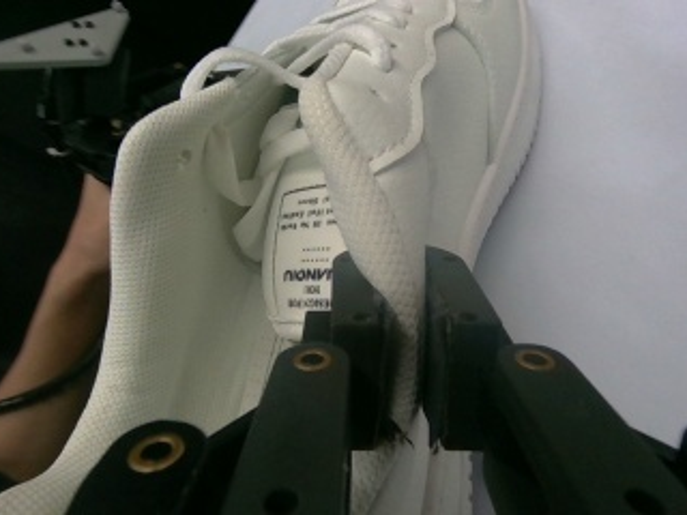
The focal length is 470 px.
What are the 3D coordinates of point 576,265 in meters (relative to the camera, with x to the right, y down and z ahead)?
(0.081, 0.003, 0.159)

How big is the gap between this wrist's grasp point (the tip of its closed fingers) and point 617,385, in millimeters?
82

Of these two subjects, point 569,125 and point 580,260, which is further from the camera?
point 569,125

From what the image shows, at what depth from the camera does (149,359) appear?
0.381 feet

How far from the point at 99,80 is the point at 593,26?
0.260 m

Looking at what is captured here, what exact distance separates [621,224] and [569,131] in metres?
0.045

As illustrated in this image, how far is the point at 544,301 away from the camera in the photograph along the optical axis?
6.38 inches

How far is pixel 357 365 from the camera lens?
0.079 meters

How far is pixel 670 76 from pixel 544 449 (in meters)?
0.165

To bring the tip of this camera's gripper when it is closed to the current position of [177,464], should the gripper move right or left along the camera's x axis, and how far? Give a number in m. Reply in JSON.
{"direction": "left", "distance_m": 0.031}

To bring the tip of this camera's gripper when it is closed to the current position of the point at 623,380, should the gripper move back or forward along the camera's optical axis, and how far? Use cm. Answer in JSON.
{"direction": "forward", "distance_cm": 2.5}

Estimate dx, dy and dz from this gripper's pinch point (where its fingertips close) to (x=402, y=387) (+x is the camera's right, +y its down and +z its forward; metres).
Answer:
(0.000, 0.019, -0.023)

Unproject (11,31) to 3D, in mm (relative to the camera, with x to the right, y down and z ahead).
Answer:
(-648, -443, 919)

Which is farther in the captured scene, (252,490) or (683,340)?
(683,340)

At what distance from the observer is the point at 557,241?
16.7 centimetres

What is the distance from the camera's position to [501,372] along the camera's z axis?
0.068 m

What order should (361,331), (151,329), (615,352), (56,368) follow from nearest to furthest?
1. (361,331)
2. (151,329)
3. (615,352)
4. (56,368)

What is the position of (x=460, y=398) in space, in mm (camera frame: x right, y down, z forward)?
(20, 23, 77)

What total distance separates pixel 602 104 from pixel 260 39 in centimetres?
32.7

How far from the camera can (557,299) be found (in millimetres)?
160

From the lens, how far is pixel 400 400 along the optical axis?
0.089 m

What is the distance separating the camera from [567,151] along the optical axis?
17.7cm

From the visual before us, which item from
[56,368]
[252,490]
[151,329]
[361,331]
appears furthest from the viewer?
[56,368]

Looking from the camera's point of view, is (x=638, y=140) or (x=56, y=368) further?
(x=56, y=368)

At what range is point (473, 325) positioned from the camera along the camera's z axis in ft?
0.245

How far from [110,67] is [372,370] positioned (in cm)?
27.5

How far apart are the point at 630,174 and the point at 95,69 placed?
0.278m
